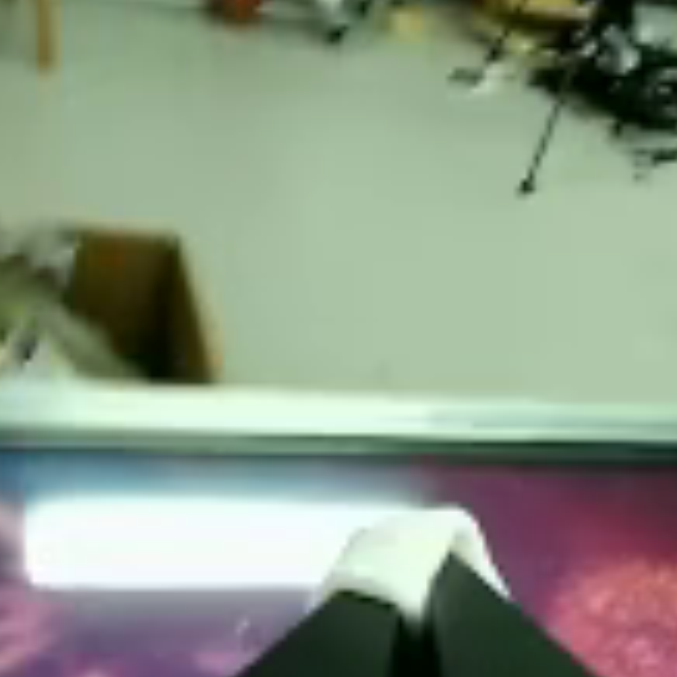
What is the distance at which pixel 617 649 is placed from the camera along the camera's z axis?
1.103m

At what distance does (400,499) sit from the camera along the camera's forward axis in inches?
48.24

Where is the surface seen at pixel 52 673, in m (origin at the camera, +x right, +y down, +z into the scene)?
(-0.185, 0.217, 0.964)

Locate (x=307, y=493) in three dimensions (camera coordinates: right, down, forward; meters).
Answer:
(-0.025, 0.126, 1.207)

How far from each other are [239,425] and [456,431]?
0.647 feet

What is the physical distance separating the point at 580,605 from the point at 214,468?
31.2cm

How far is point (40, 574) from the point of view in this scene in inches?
41.38

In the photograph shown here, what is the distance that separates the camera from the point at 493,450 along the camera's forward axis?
4.352ft

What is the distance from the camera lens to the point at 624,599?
1161mm

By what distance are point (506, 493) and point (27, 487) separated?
39.9cm

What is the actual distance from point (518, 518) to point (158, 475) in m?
0.299

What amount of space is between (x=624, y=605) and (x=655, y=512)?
15.1 cm

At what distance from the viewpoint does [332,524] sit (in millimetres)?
1173

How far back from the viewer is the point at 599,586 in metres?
1.170

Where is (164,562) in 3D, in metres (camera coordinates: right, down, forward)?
(-0.127, 0.164, 1.091)

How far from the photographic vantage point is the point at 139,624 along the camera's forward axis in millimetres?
1022

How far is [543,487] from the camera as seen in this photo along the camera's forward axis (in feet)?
4.211
